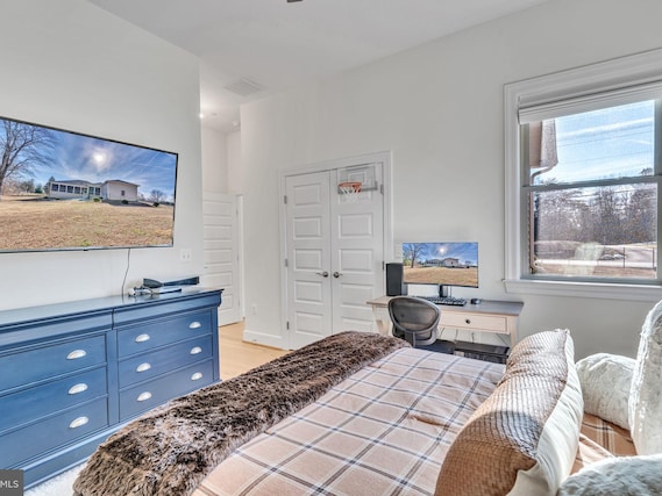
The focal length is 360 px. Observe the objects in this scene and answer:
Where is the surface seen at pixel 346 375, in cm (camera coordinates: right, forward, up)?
(6, 159, -57)

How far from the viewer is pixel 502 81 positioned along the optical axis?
3119 millimetres

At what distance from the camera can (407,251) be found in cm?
342

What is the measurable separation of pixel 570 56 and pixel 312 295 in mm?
3277

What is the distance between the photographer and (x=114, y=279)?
2790 millimetres

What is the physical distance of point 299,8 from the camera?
287cm

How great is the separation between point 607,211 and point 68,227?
13.1 feet

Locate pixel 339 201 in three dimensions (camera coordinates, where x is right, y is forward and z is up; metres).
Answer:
(0.09, 4.06, 0.53)

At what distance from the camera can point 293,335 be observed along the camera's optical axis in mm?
4428

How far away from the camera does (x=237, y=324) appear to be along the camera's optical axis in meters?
5.76

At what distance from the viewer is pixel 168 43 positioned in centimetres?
323

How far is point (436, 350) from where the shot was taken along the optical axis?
10.4ft

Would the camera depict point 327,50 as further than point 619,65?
Yes

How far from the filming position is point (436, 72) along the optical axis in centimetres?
342

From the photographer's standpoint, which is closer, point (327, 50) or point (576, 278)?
point (576, 278)

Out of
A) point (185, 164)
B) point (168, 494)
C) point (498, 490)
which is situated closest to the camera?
point (498, 490)

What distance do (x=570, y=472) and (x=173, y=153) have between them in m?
3.25

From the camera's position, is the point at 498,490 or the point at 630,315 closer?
the point at 498,490

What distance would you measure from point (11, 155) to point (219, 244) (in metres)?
3.57

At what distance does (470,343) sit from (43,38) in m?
4.01

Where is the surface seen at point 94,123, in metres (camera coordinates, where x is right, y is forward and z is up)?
(-1.84, 2.69, 0.97)

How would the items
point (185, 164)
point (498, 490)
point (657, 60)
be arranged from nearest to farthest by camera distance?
point (498, 490)
point (657, 60)
point (185, 164)

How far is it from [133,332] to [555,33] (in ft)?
12.9
